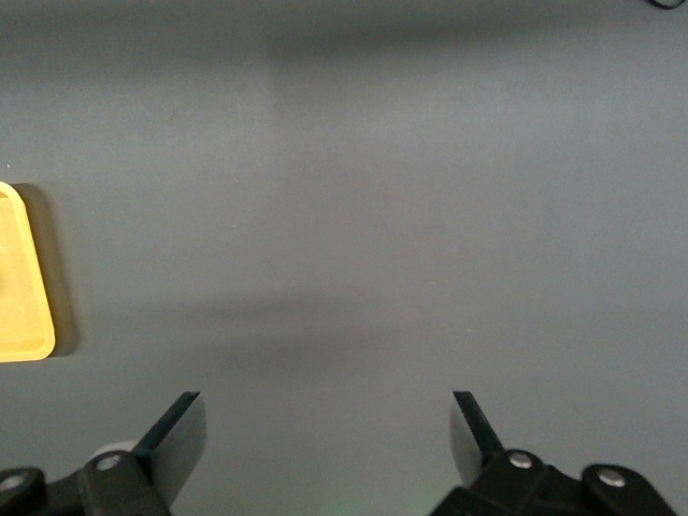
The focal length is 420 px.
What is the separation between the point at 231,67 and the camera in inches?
21.30

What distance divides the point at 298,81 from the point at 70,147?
33.2cm

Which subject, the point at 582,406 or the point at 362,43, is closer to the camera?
the point at 362,43

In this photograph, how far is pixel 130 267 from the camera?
60.4 centimetres

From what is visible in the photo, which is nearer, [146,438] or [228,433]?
[146,438]

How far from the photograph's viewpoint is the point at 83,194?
0.586m

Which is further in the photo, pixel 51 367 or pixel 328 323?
pixel 51 367

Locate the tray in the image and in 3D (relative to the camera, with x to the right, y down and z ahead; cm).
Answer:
(27,323), at (-48.7, 9.7, 62.8)

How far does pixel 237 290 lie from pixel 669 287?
0.603m

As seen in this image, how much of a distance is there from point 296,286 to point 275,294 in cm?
3.2

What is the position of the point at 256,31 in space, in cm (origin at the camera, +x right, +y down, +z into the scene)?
(-11.6, -29.3, 53.1)

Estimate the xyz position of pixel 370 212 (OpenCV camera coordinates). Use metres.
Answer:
(0.032, -0.065, 0.568)

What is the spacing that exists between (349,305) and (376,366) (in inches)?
3.96

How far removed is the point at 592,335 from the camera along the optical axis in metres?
0.586

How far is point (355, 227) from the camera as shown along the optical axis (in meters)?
0.574

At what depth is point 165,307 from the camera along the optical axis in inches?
24.16

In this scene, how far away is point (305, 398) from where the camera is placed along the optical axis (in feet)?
2.070

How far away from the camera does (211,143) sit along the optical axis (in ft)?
1.843
